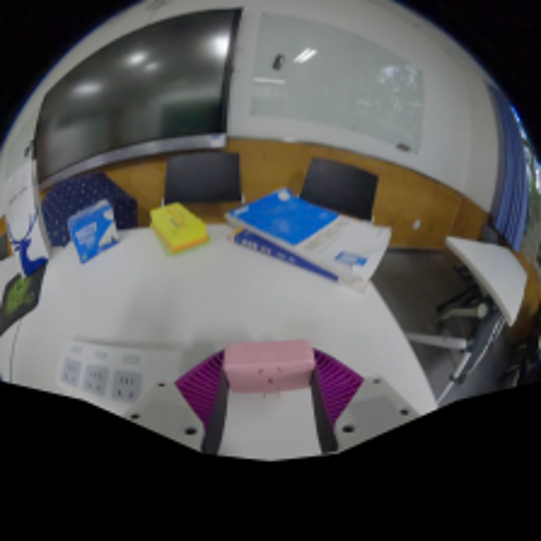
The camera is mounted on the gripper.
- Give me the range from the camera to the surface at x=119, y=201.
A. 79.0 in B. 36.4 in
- B. 36.4 in
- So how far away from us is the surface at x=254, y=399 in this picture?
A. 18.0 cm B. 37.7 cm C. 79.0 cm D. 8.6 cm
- A. 18.0 cm
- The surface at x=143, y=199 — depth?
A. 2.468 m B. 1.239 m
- B. 1.239 m
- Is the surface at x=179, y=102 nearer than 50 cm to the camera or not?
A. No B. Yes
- A. No
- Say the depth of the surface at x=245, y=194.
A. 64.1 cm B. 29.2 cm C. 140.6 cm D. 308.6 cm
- C. 140.6 cm
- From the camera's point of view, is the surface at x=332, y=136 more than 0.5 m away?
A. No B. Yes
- B. Yes
